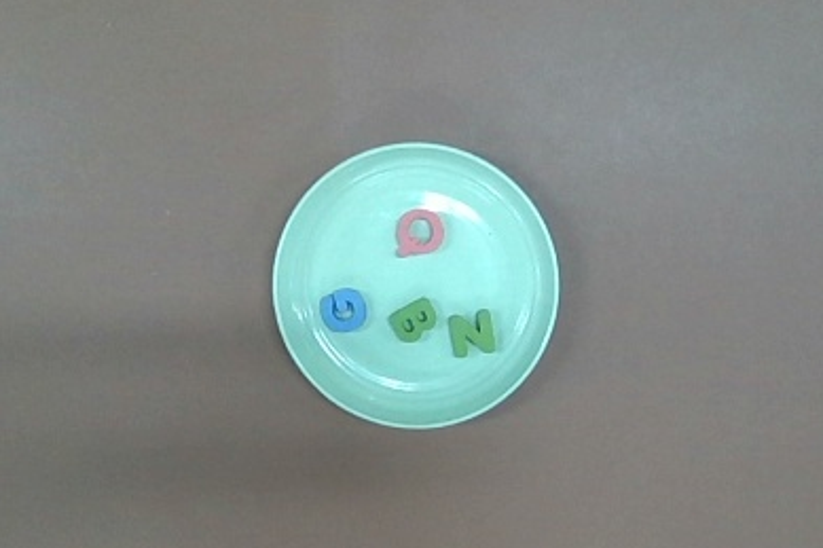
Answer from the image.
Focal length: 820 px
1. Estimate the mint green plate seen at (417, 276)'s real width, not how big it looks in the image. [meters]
Roughly 0.197 meters.
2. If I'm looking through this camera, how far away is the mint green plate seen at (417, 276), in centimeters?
Around 58.6 centimeters.
